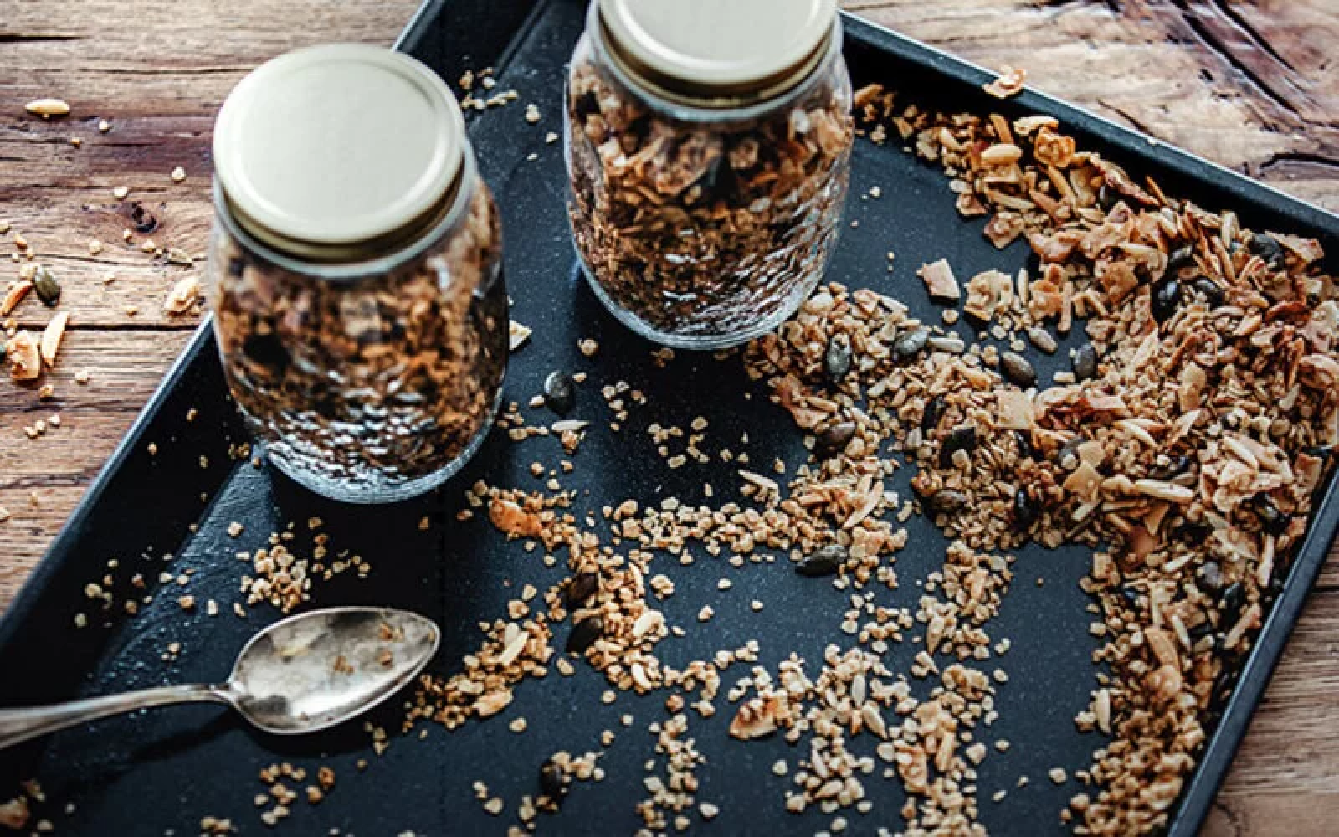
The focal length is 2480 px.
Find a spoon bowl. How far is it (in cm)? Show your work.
Pixel: (328, 667)
Edges: (231, 697), (439, 631)
Size in the image = √((439 − 231)² + (697 − 631)²) = 218 px
Actual size ≈ 6.5 cm
Distance = focal length × actual size / size in the image = 2480 × 6.5 / 218 = 73.9 cm
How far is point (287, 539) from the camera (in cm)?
76.9
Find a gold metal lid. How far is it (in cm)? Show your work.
Pixel: (338, 151)
Edges: (215, 168), (462, 131)
Size in the image = √((462 − 215)² + (168 − 131)²) = 250 px
Actual size ≈ 6.8 cm
Distance = focal length × actual size / size in the image = 2480 × 6.8 / 250 = 67.5 cm
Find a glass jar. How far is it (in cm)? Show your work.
Pixel: (355, 273)
Edges: (328, 46), (389, 501)
Size in the image = √((389 − 328)² + (501 − 46)²) = 459 px
Actual size ≈ 12.8 cm
Distance = focal length × actual size / size in the image = 2480 × 12.8 / 459 = 69.2 cm
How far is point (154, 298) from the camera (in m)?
0.829
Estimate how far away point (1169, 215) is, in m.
0.812
